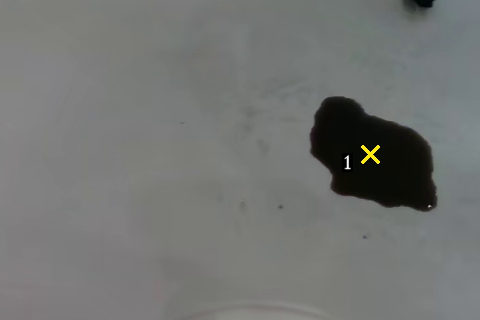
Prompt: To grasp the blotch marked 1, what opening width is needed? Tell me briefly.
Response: 7.0 cm, roughly.

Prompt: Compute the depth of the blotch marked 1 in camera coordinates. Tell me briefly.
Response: 36.1 cm.

